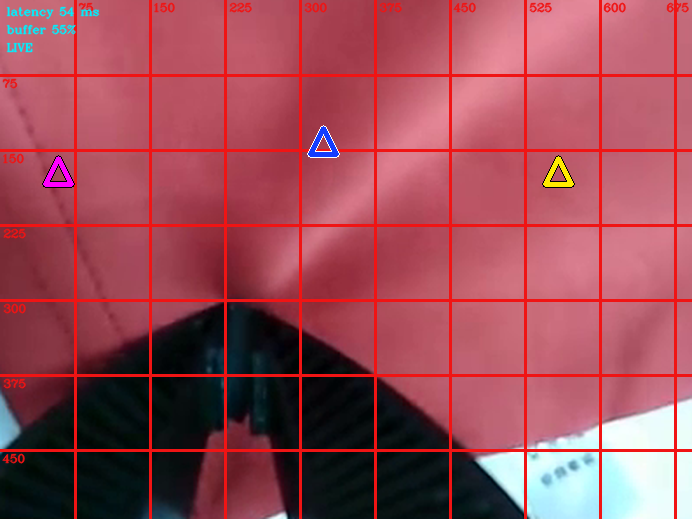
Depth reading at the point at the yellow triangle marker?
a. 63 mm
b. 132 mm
b. 132 mm
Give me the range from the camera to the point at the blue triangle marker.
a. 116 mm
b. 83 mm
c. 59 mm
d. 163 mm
a. 116 mm
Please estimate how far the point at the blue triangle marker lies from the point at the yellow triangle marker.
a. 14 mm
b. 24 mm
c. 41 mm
c. 41 mm
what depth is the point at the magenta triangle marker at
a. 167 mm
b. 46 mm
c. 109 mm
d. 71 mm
c. 109 mm
